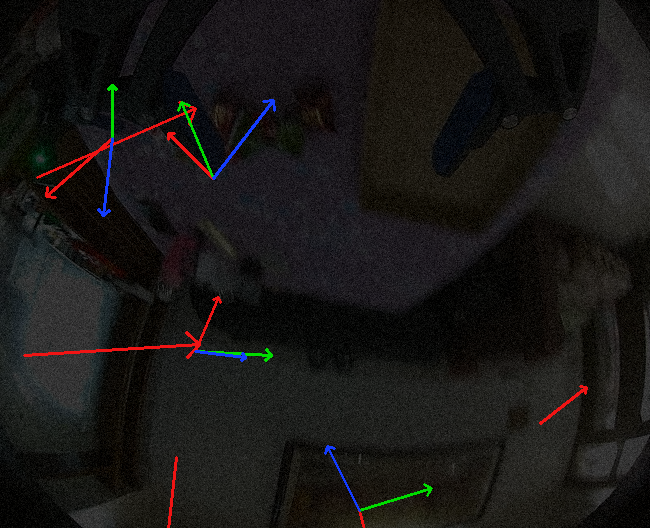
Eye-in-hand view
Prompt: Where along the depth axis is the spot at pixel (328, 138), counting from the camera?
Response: 300 mm

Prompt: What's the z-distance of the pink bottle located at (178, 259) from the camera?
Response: 566 mm

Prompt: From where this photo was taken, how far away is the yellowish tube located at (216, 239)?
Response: 568 mm

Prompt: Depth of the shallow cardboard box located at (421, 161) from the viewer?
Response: 294 mm

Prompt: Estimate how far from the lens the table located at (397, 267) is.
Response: 558 mm

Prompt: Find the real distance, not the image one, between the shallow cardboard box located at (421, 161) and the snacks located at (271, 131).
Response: 195 mm

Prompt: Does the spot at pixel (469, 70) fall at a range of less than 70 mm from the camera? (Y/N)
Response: N

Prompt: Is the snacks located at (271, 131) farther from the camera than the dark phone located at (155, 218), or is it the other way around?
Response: the dark phone

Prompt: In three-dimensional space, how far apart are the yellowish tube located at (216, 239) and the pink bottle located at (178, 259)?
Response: 129 mm

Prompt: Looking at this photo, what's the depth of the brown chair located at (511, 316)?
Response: 1094 mm

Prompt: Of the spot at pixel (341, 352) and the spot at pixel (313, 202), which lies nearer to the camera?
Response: the spot at pixel (313, 202)

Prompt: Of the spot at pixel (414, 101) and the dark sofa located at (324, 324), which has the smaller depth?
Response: the spot at pixel (414, 101)

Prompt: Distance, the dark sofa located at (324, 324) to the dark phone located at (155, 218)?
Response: 1213 mm

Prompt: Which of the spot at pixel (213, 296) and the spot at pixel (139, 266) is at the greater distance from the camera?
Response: the spot at pixel (213, 296)

